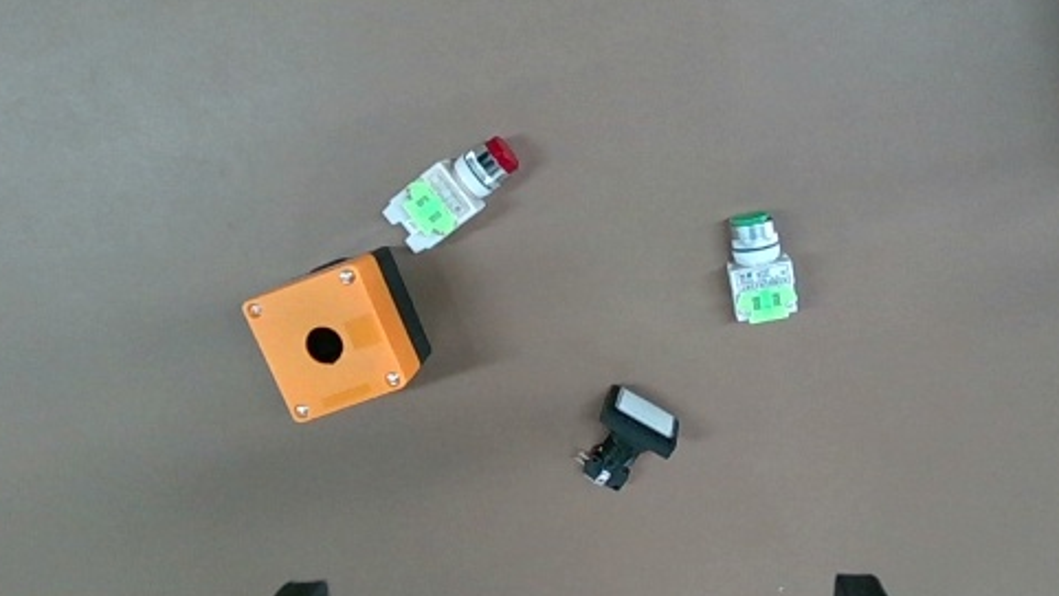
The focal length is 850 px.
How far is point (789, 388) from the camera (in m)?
0.55
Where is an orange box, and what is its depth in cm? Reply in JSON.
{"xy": [339, 333], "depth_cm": 47.5}
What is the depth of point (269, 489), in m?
0.57
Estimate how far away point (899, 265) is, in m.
0.53
